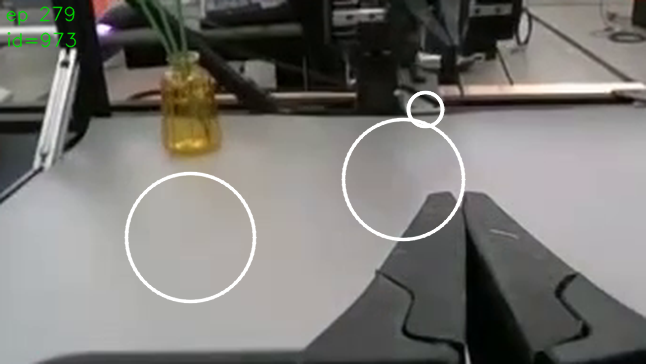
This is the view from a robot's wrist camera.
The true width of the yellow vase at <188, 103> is 6 cm.
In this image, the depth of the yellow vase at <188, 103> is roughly 71 cm.
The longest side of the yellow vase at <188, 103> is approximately 12 cm.
